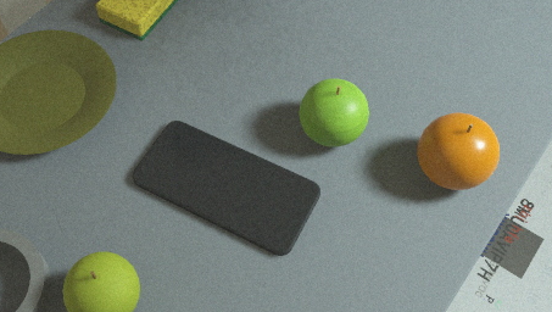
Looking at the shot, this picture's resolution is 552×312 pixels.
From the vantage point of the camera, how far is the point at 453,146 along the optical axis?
1.792 feet

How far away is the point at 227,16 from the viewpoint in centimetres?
69.4

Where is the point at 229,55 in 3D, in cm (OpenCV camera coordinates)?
(-4.9, -10.5, 66.6)

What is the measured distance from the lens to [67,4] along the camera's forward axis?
2.286ft

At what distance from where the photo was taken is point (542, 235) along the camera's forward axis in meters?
1.285

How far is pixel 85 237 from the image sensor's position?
55.3 centimetres

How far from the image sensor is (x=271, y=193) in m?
0.574

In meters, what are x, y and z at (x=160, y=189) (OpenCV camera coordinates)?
(-0.105, 0.030, 0.571)

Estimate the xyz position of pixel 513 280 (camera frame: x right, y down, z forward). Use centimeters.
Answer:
(43.9, 23.2, 123.5)

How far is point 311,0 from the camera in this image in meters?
0.711

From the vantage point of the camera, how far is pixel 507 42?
0.687 m

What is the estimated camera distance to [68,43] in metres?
0.650
